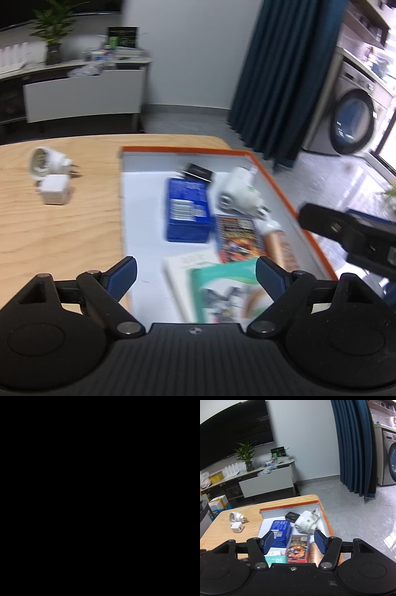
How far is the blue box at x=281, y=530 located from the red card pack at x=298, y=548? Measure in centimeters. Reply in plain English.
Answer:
I'd say 7.8 centimeters.
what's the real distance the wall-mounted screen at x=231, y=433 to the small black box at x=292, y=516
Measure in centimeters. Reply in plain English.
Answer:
The distance is about 158.7 centimeters.
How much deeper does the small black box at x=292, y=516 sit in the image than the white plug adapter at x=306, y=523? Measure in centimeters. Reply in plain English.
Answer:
It's 7.7 centimeters farther away.
